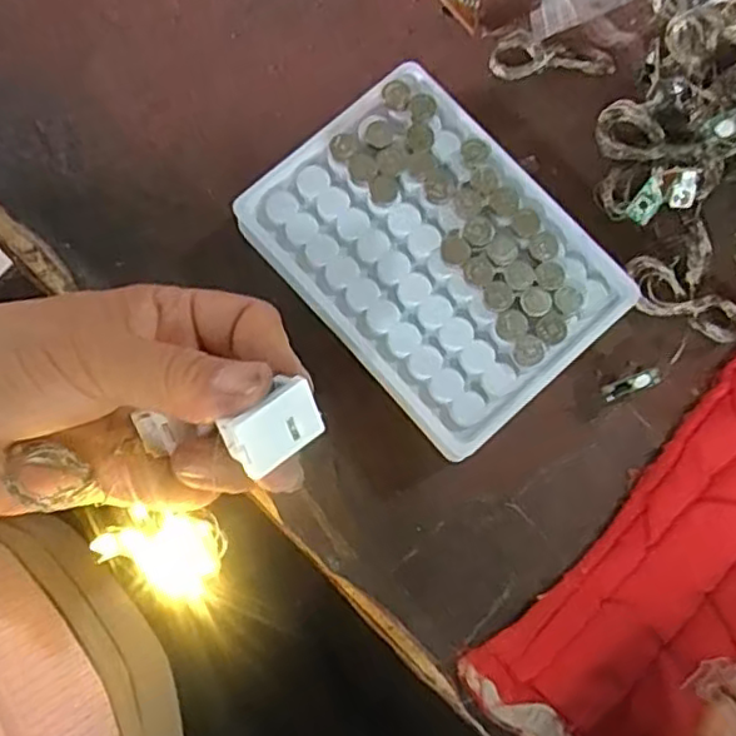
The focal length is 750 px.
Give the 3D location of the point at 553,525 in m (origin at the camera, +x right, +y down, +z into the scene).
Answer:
(0.072, 0.061, 0.291)

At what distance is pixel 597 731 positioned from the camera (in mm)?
273

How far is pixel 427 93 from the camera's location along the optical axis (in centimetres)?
29.4

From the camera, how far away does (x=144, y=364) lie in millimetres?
213

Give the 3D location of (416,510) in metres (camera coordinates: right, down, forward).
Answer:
(0.019, 0.056, 0.293)

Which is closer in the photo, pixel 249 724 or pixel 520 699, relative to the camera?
pixel 520 699

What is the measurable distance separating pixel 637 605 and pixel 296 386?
16.2 centimetres

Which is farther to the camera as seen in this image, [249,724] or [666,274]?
[249,724]

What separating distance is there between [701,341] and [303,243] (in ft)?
0.544

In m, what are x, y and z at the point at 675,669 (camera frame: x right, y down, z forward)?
(0.115, 0.112, 0.279)

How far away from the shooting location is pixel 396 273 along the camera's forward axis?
0.285 metres

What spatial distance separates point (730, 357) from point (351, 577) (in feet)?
0.574

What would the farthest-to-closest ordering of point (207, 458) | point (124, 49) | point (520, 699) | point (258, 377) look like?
point (124, 49), point (520, 699), point (207, 458), point (258, 377)

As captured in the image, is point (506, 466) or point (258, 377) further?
point (506, 466)

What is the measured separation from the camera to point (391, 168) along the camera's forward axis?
11.30 inches

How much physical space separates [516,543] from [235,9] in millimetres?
260

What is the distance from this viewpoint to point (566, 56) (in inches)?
12.57

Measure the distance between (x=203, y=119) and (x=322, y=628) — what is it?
0.248 m

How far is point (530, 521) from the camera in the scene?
0.291 metres

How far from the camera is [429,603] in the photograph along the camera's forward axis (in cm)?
28.7

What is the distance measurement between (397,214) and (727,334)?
0.140 m

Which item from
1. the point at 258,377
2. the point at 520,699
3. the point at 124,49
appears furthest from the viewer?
the point at 124,49

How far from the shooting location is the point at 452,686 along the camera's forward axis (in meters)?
0.280
